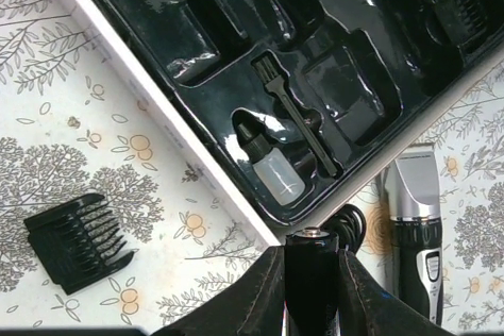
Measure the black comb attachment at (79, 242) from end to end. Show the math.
Physical size ≈ 4.8 cm
Edge pixels: (61, 204), (97, 280)
Size in the image = √((97 − 61)² + (280 − 204)²) = 84 px
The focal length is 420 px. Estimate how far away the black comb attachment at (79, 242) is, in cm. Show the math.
Depth = focal length × physical size / size in the image = 420 × 4.8 / 84 = 24.0 cm
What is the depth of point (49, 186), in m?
0.238
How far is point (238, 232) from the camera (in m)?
0.289
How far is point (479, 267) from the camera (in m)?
0.395
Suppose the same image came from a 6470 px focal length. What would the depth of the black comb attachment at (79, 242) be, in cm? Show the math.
Depth = focal length × physical size / size in the image = 6470 × 4.8 / 84 = 369.7 cm
